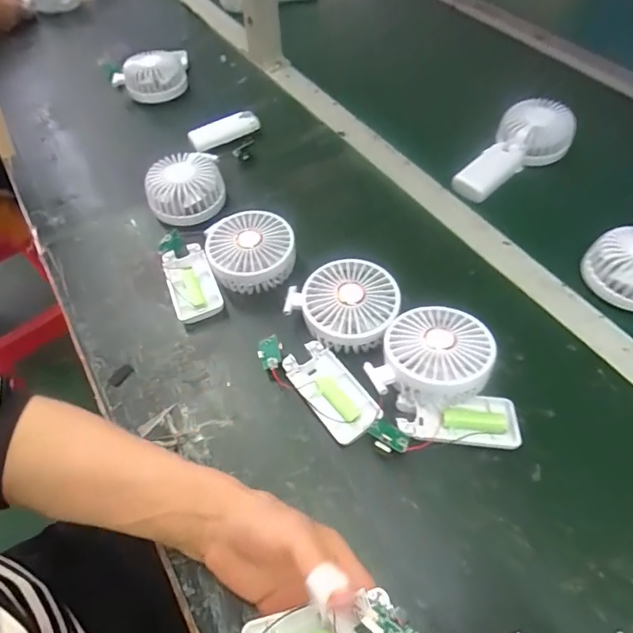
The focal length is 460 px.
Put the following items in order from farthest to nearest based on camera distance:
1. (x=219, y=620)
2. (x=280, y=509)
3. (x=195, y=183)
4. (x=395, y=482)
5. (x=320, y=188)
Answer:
(x=320, y=188) → (x=195, y=183) → (x=395, y=482) → (x=219, y=620) → (x=280, y=509)

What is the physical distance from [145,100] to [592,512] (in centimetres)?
74.5

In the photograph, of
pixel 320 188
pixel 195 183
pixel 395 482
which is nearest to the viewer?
pixel 395 482

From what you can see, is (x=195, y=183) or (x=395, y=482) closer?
(x=395, y=482)

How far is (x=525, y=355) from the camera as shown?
0.42 metres

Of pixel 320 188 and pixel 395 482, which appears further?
pixel 320 188

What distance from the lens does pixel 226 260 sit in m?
0.45

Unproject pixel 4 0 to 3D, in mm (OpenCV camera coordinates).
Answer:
(-604, -610, 882)

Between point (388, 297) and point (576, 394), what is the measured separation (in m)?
0.18

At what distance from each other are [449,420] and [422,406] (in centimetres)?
2.6

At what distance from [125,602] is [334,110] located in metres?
0.63

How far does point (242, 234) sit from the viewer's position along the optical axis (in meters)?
0.46

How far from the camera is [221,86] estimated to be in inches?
28.34

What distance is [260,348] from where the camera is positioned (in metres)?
0.41

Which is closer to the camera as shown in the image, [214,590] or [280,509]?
[280,509]

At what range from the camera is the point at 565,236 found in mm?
627

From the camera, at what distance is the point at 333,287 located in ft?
1.36

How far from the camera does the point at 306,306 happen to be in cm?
40.6

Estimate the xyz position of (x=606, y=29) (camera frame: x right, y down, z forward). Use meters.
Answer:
(0.698, -0.692, 1.100)

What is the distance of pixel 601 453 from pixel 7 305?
1.57m

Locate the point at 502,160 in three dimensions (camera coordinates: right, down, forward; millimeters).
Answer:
(233, -195, 572)

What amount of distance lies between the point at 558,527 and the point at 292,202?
43.2cm

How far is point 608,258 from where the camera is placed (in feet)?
1.48
